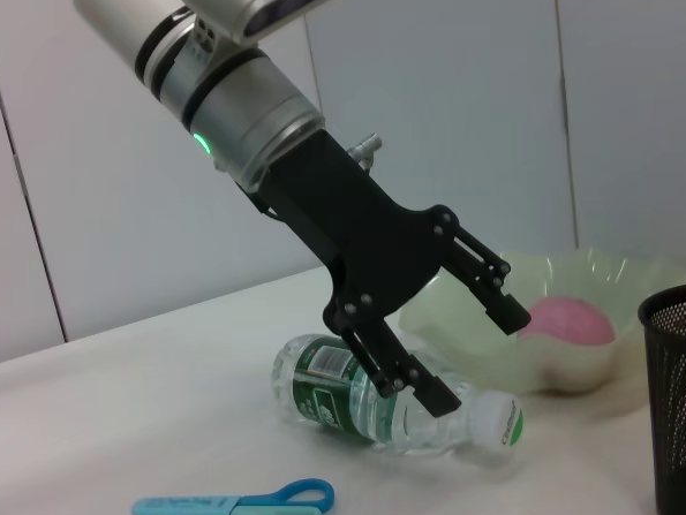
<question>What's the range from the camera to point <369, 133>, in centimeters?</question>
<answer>Depth: 85.7cm.</answer>
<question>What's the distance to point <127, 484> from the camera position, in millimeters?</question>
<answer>Around 454mm.</answer>
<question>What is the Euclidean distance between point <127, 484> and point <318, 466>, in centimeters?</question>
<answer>Best guess: 12.5cm.</answer>
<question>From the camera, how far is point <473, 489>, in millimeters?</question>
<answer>It's about 384mm away.</answer>
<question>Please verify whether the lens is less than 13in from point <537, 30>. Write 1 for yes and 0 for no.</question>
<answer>0</answer>
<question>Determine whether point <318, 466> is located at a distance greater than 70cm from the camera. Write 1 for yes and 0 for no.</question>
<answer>0</answer>
